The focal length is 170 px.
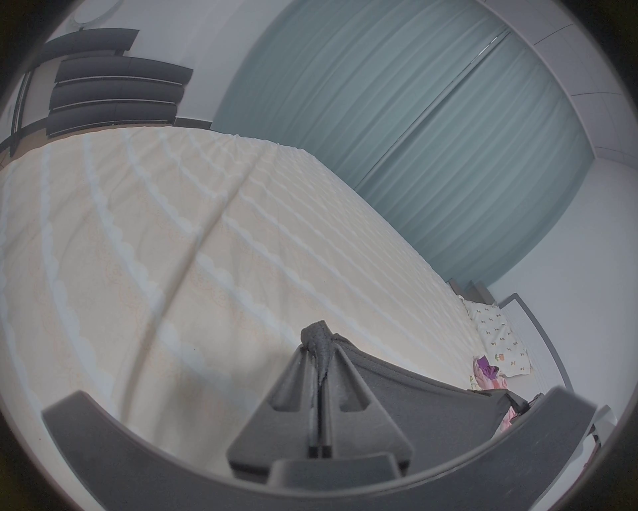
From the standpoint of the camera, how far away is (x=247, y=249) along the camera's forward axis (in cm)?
21.5

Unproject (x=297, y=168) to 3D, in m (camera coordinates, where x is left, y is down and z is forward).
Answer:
(0.079, -0.337, 0.622)

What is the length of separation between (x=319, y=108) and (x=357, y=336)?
1583 millimetres

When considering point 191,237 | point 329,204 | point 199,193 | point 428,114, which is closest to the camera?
point 191,237

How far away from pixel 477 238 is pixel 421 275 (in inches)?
41.28

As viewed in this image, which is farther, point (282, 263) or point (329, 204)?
point (329, 204)

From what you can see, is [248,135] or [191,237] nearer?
[191,237]

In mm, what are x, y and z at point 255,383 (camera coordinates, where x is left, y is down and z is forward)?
(53, 108, 120)

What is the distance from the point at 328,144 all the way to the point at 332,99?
1.218 ft

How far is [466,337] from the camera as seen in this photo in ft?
2.071

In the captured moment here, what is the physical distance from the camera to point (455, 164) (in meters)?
1.012

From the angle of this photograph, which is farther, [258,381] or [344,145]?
[344,145]

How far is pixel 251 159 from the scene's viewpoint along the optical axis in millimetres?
401

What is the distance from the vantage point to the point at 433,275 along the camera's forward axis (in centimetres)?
97.1

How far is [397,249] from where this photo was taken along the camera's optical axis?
0.747 metres

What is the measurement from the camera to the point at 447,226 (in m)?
1.238

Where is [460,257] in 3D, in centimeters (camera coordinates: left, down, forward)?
(-131.1, 1.6, 131.1)

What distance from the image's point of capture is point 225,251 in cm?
19.1

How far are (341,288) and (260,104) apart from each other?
181.4 cm

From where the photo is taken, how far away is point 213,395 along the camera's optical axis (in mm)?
95

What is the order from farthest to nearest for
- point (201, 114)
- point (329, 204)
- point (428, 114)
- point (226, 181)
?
point (201, 114), point (428, 114), point (329, 204), point (226, 181)

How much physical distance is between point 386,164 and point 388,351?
4.413 ft

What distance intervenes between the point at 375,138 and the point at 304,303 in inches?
55.02
